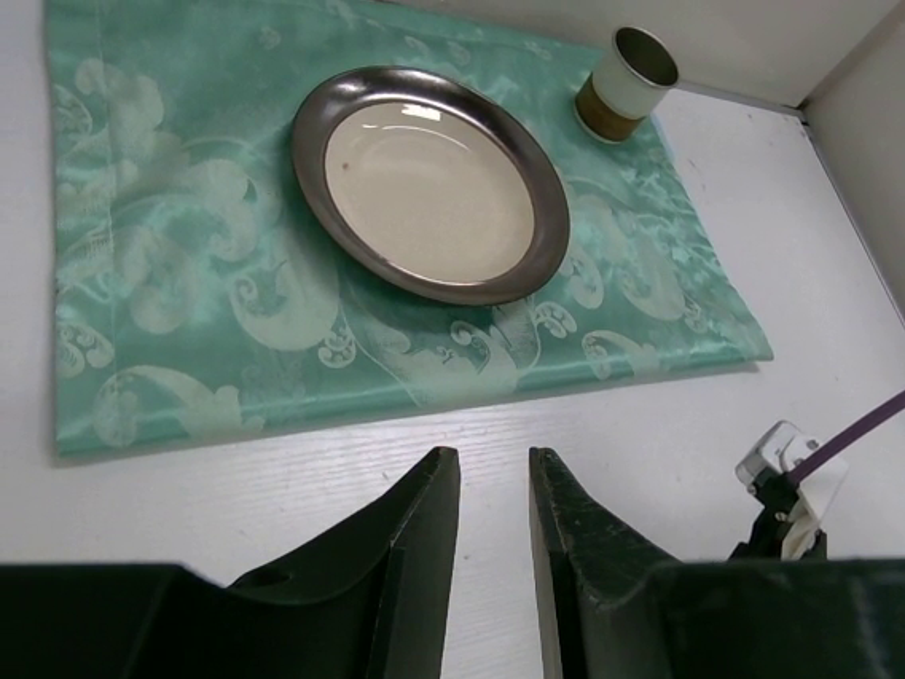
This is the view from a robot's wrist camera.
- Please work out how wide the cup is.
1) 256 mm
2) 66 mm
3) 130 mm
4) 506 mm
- 2) 66 mm
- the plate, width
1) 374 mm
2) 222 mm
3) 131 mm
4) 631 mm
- 2) 222 mm
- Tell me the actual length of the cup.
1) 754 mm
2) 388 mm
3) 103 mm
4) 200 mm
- 3) 103 mm
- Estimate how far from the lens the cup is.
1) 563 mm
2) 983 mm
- 1) 563 mm
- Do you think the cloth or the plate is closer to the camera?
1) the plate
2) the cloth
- 2) the cloth
